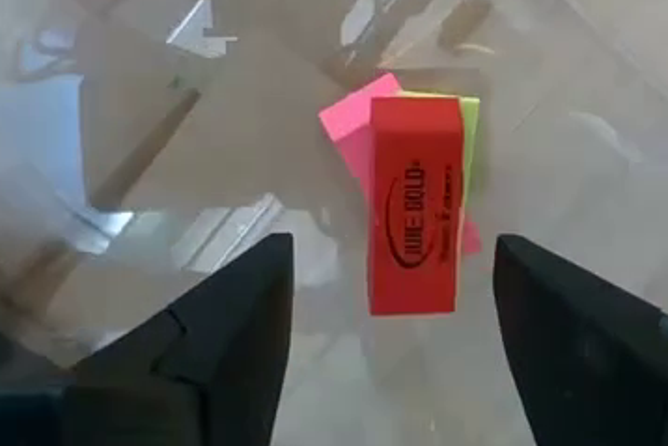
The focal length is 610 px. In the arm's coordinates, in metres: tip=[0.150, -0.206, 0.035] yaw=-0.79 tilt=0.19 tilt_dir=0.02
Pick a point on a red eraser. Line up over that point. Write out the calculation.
Red eraser: pixel (415, 209)
Spot straight below the gripper: (383, 226)
Gap right in the image ≈ 0.008 m
Gap up in the image ≈ 0.004 m
Image right, in the arm's axes = (cos(yaw), sin(yaw)) = (cos(-0.79), sin(-0.79)) = (0.704, -0.710)
Image up, in the arm's axes = (-sin(yaw), cos(yaw)) = (0.710, 0.704)
Move = gap right × image right + gap up × image up = 0.008 × (0.704, -0.710) + 0.004 × (0.710, 0.704) = (0.008, -0.003) m
Goal = tip + move = (0.150, -0.206) + (0.008, -0.003) = (0.158, -0.209) m
Length of the move = √(0.008² + (-0.003)²) = 0.009 m
Lined up before the move (within 0.02 m)? 0.009 < 0.02, so yes
